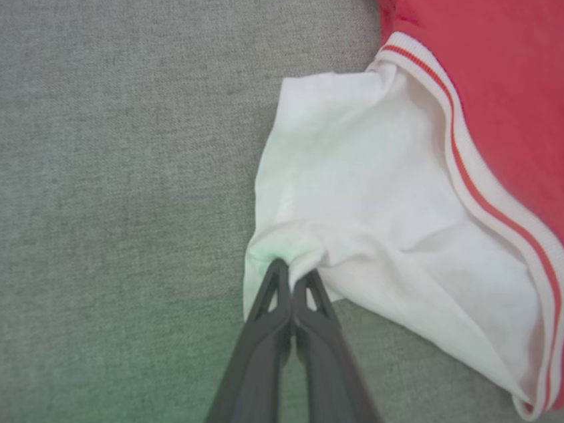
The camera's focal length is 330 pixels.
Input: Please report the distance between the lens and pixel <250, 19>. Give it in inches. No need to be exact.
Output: I'd say 6 in.
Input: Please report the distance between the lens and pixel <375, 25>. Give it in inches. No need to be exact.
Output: I'd say 6 in.
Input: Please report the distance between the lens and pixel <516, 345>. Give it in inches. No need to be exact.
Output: I'd say 4 in.
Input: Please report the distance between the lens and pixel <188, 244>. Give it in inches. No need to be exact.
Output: I'd say 4 in.
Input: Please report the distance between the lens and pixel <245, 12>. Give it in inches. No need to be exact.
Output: I'd say 6 in.
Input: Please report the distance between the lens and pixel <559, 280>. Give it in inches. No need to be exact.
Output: I'd say 4 in.
